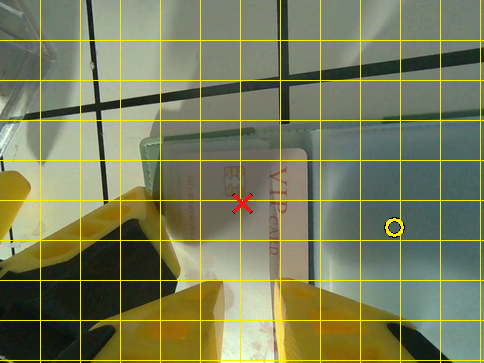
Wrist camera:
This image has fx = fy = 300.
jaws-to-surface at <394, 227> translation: 44 millimetres to the right / 21 millimetres up / 7 millimetres forward
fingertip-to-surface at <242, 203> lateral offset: 2 millimetres to the left
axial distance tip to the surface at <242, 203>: 29 millimetres
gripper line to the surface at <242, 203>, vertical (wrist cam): 16 millimetres up
